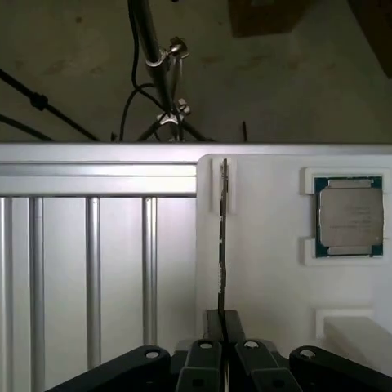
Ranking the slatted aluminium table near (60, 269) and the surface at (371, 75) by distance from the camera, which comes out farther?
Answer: the surface at (371, 75)
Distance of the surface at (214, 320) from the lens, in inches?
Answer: 5.3 inches
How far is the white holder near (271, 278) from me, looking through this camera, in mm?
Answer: 215 millimeters
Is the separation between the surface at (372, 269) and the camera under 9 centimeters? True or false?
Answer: false
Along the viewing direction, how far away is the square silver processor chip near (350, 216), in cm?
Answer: 20.6 centimeters
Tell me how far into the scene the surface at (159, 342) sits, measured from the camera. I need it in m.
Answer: 0.224 meters
